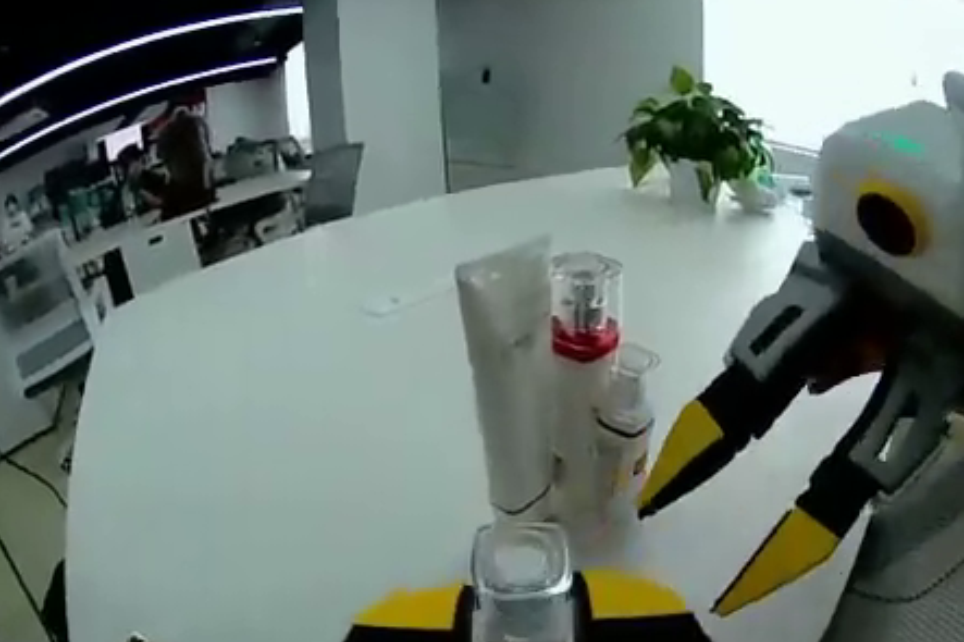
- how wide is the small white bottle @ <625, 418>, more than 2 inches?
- No
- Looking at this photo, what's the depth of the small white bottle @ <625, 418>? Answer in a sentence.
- From the lens, the small white bottle @ <625, 418> is about 24.5 centimetres away.
